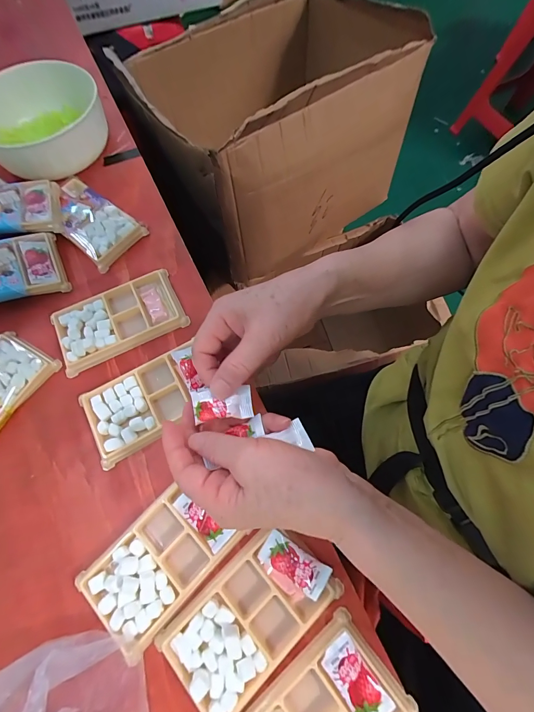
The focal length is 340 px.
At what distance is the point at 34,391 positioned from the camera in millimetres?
340

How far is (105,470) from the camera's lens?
1.046 ft

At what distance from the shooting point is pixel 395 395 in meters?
0.411

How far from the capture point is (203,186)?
53.7cm

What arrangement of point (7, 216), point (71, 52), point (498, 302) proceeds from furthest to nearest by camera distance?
1. point (71, 52)
2. point (7, 216)
3. point (498, 302)

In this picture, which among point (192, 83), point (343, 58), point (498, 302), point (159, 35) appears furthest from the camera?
point (159, 35)

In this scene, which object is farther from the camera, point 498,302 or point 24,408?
point 24,408

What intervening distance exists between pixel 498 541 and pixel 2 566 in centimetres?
40.0

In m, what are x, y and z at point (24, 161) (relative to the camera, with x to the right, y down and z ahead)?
(-0.310, -0.249, 0.406)

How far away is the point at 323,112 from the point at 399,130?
237 millimetres

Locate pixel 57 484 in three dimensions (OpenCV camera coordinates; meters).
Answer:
(-0.199, 0.120, 0.315)

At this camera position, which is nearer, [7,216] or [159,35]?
[7,216]

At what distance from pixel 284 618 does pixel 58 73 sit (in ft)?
2.206

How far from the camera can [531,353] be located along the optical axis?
214 mm

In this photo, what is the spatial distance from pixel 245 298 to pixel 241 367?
55 mm

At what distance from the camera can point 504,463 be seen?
23.9 centimetres

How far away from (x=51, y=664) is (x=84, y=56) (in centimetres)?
85.4

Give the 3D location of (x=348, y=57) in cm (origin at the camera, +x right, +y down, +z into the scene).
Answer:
(23.0, -84.7, 92.3)

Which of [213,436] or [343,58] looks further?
[343,58]

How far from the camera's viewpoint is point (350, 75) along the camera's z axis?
50.8cm

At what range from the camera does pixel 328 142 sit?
1.970ft

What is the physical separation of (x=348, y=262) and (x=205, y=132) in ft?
2.681

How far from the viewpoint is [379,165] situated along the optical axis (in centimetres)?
71.4
